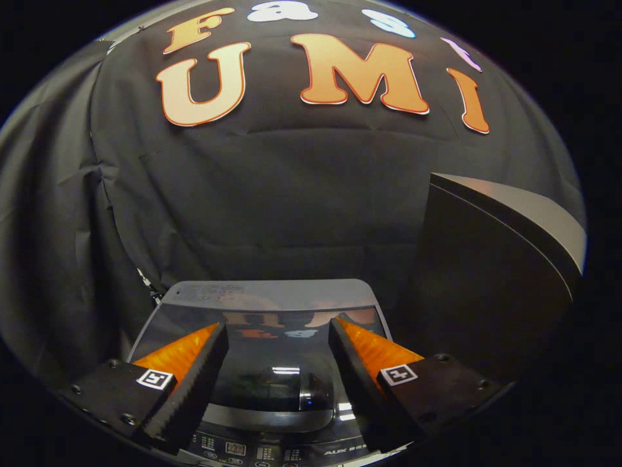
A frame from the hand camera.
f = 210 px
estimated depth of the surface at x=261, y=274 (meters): 0.676
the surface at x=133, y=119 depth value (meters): 0.389
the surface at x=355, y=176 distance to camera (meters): 0.517
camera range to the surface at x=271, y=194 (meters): 0.539
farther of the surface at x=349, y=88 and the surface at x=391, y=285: surface at x=391, y=285
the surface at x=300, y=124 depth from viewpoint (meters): 0.450
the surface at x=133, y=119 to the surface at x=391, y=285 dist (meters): 1.131
